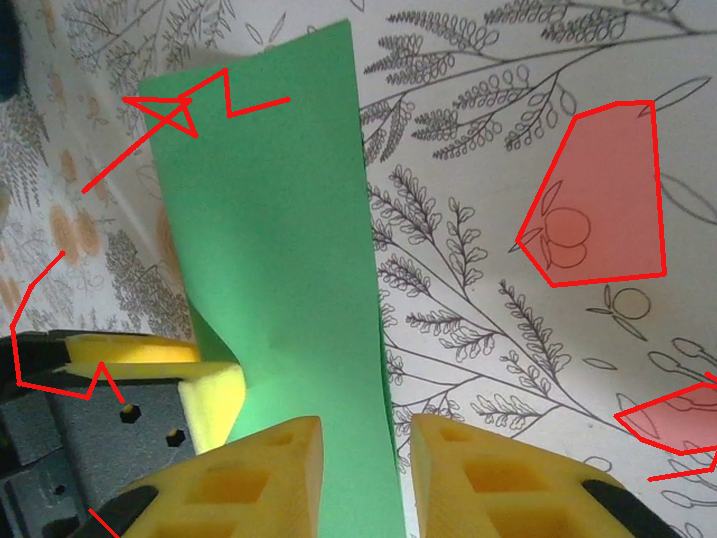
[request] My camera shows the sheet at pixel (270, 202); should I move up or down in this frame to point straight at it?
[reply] up
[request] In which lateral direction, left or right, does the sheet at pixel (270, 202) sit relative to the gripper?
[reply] left
